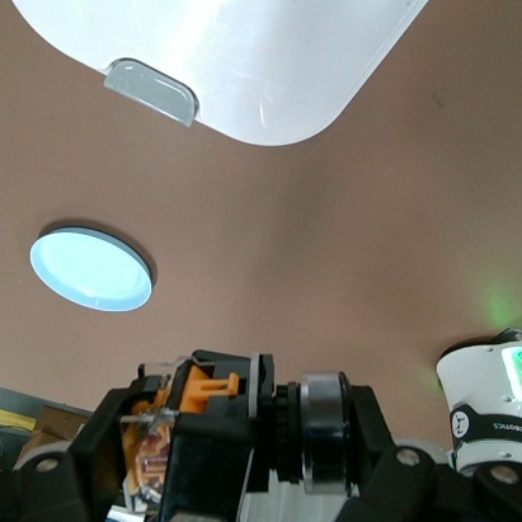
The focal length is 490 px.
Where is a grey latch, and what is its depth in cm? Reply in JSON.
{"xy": [132, 79], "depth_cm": 32.8}
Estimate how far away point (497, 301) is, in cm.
68.5
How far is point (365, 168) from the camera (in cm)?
55.1
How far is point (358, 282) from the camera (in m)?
0.69
